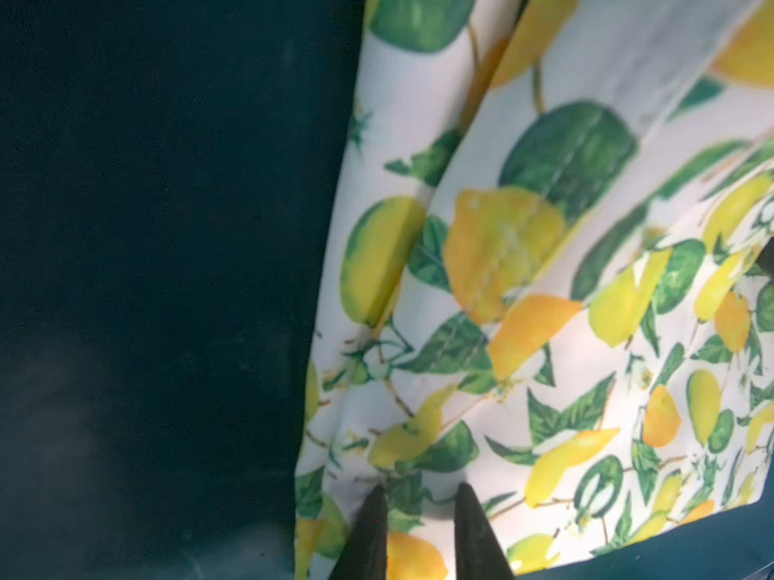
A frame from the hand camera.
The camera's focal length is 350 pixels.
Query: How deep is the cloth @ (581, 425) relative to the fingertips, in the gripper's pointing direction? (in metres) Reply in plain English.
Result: The approach depth from the fingertips to the cloth @ (581, 425) is about 0.01 m.
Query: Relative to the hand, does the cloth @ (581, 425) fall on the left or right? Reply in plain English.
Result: To center on the cloth @ (581, 425), the arm must translate right.
